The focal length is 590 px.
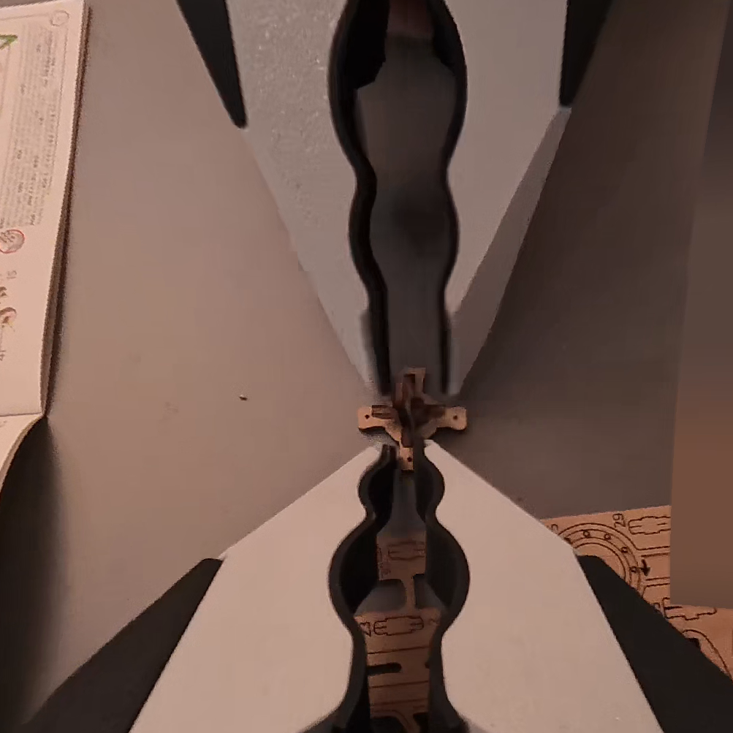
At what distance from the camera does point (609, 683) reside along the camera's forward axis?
6.5 cm

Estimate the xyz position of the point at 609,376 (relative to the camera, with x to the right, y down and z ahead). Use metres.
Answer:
(0.067, 0.005, 0.159)

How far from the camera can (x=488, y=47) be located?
4.99 inches

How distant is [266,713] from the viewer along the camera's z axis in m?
0.064

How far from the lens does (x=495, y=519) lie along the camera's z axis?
0.324ft

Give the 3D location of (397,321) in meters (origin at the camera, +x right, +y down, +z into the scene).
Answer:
(0.010, -0.009, 0.175)

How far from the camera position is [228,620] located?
0.080 metres

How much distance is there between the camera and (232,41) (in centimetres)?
13.6

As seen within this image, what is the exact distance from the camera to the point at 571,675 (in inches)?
2.60

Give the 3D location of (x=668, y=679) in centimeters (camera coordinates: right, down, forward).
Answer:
(3.9, 4.0, 6.5)

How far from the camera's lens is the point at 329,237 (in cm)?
14.0

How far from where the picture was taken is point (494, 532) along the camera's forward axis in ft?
0.315
